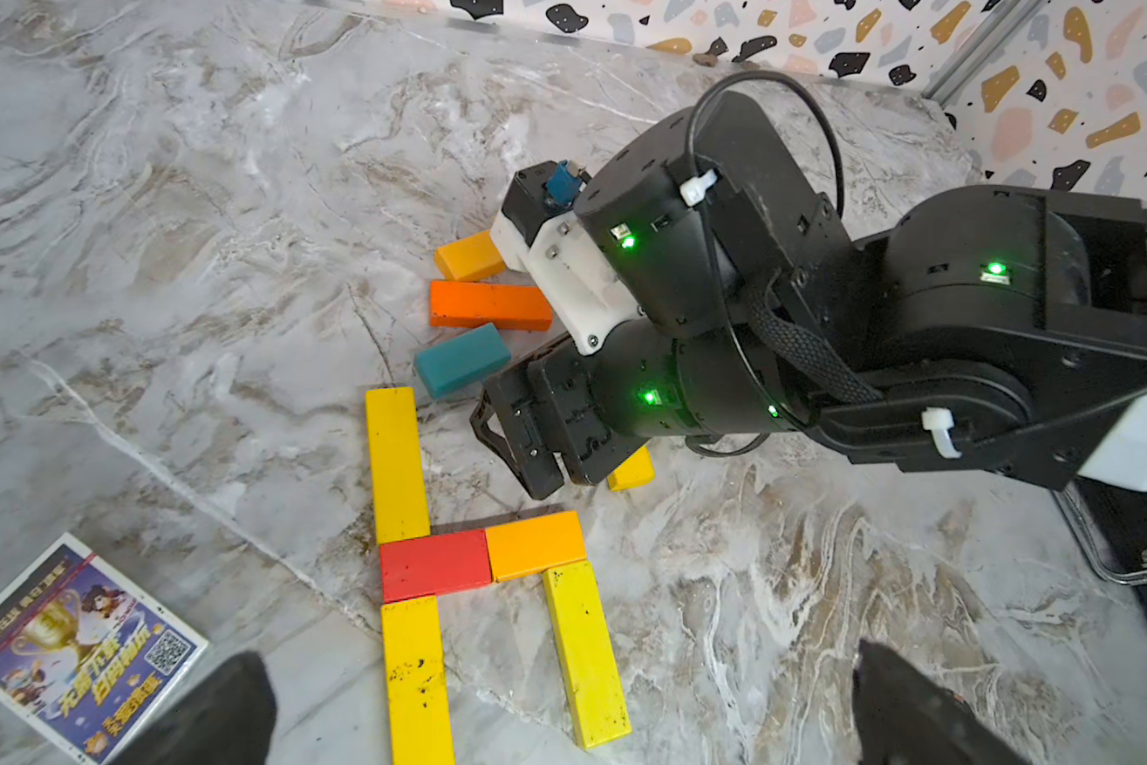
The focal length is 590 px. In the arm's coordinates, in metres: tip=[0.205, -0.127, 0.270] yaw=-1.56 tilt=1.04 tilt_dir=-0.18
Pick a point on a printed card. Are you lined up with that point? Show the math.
Printed card: pixel (73, 648)
Spot straight below the gripper: (409, 711)
Offset right in the image ≈ -0.155 m
Offset up in the image ≈ 0.023 m
Image right, in the arm's axes = (cos(yaw), sin(yaw)) = (cos(-1.56), sin(-1.56)) = (0.011, -1.000)
Image up, in the arm's axes = (-sin(yaw), cos(yaw)) = (1.000, 0.011)
Move = offset right × image right + offset up × image up = -0.155 × (0.011, -1.000) + 0.023 × (1.000, 0.011) = (0.021, 0.155) m
New position = tip + move = (0.205, -0.127) + (0.021, 0.155) = (0.226, 0.028) m
Distance to move = √(0.021² + 0.155²) = 0.156 m
Lined up (within 0.02 m)? 0.156 ≥ 0.02, so no
